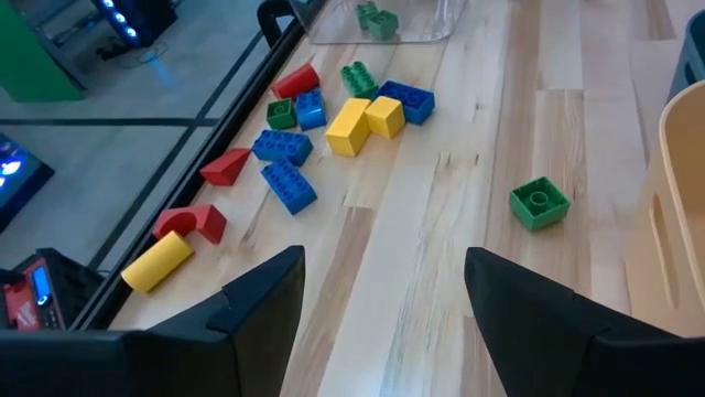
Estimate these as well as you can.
If a laser pointer held at the green block at (540, 204) put its dot on the blue block at (292, 189), in which direction across the image was it shining, right or left?
Answer: left
In the picture, if the green block at (540, 204) slid a little to the right, would the sideways gap between the green block at (540, 204) and the red wedge-like block at (221, 171) widen?
Answer: yes
From the camera's view, to catch the blue block at (292, 189) before it topples sideways into the yellow oblong block at (167, 254), put the support on its right or left side?
Answer: left
Which side of the photo, top or bottom, should a crop start from so that the blue block at (292, 189) disappears before the yellow oblong block at (167, 254)?
Answer: top
If a grayscale depth render shows close things white and distant things black, which would be whiter, the red wedge-like block at (221, 171) or the green block at (540, 204)?
Answer: the green block
